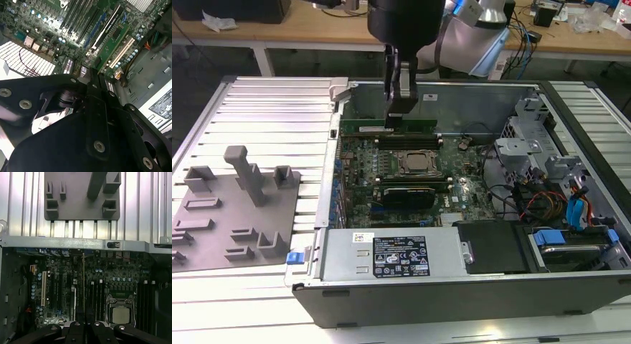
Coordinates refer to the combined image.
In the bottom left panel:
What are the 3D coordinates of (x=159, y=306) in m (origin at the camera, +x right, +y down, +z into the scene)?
(0.186, 0.123, 0.369)

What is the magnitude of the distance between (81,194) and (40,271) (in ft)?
0.769

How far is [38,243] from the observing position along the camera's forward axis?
0.695ft

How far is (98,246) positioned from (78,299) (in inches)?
7.46

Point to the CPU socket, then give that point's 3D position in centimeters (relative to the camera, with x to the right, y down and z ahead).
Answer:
[121,314], at (9.0, 14.3, 36.5)

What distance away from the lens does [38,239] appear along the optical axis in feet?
0.696

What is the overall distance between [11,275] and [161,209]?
0.422 metres

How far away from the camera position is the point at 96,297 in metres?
0.367

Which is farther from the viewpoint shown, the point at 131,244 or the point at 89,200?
the point at 89,200

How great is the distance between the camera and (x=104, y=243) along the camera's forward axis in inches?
8.78

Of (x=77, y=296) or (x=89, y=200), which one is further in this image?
(x=89, y=200)

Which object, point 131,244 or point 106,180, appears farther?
point 106,180

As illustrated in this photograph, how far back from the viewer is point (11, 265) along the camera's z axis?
0.809 feet

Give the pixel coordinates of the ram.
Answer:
(83,279)

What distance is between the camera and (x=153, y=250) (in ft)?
0.810

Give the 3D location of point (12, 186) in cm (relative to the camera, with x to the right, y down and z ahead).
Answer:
(-20.4, -20.0, 38.0)

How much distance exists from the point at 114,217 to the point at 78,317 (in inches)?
12.69

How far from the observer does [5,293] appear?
0.228 metres

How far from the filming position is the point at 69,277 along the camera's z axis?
359 mm
